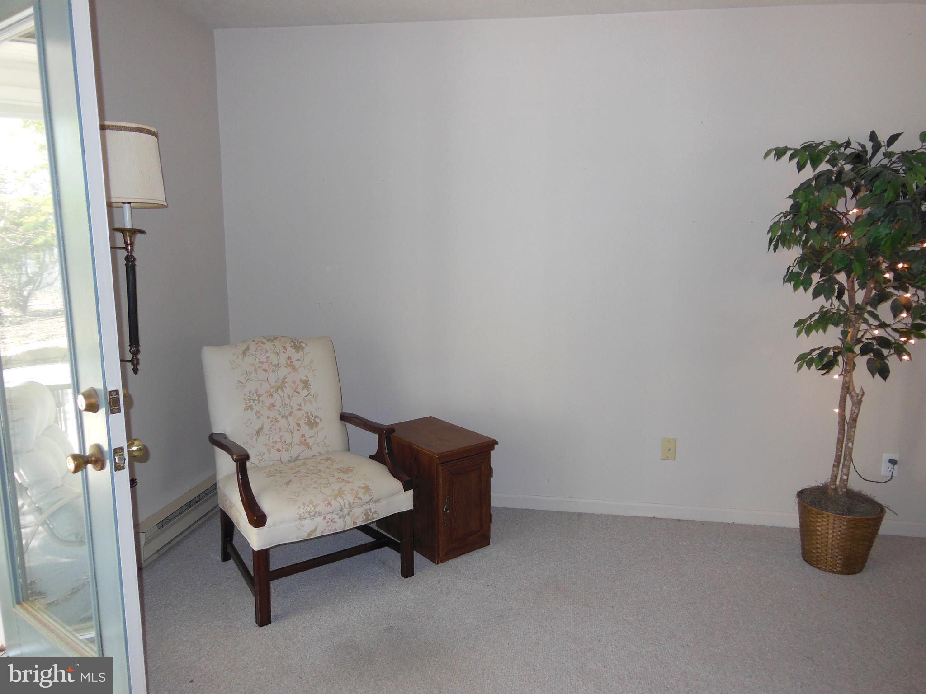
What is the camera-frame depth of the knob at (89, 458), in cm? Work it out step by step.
Opposite edges: (66, 459), (105, 459)
Actual size parallel to the image plane ≈ 9.5 cm
Size in the image = 105 − 66 = 39 px
Focal length ≈ 670 px
Depth = focal length × actual size ÷ size in the image = 670 × 9.5 ÷ 39 = 163.2 cm
